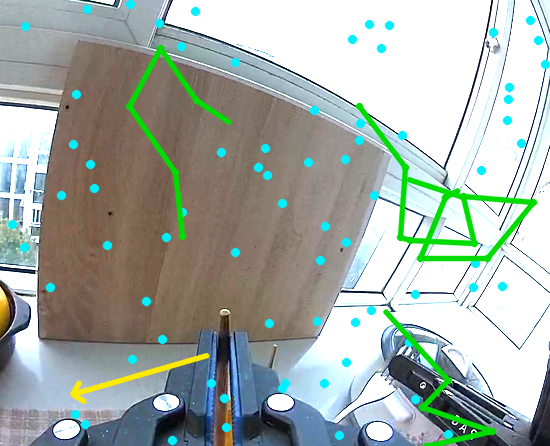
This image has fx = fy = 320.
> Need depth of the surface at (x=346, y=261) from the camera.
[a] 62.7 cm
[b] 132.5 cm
a
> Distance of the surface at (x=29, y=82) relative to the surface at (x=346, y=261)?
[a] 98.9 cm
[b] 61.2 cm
b
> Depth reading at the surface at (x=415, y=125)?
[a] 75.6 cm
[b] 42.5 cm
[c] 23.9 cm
a
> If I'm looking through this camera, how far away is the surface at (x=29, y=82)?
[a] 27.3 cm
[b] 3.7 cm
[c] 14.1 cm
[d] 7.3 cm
a
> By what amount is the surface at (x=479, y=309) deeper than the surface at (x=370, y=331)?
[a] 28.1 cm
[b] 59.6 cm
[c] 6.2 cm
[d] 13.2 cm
b
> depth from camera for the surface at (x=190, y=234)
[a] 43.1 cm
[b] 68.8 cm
a
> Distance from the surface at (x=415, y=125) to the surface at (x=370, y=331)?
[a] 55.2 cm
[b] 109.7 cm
a
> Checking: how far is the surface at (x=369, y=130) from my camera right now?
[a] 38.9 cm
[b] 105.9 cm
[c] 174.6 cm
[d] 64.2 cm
d
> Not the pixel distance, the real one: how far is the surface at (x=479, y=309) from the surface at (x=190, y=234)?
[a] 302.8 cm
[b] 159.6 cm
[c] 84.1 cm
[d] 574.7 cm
b
